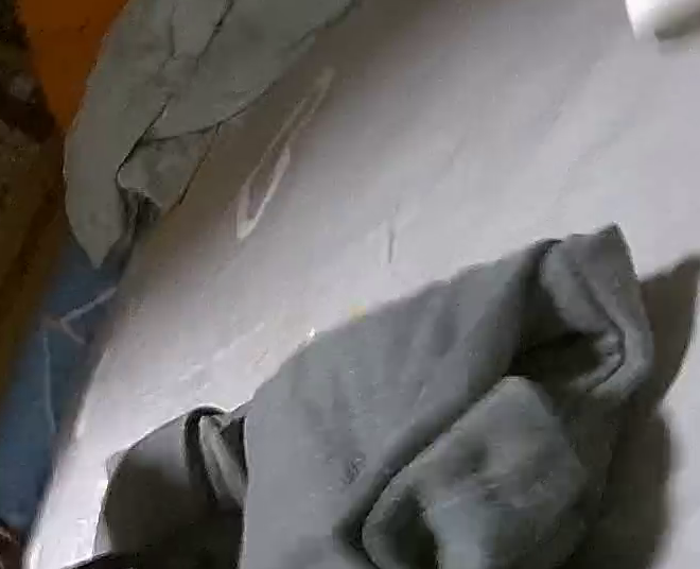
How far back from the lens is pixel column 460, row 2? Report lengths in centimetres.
30 centimetres
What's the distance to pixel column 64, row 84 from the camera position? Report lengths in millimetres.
1109 millimetres
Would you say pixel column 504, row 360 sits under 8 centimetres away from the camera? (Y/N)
N
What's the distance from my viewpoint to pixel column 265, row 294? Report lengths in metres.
0.33 metres
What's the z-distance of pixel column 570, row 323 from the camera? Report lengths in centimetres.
11 centimetres
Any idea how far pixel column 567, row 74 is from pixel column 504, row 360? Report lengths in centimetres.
11 centimetres
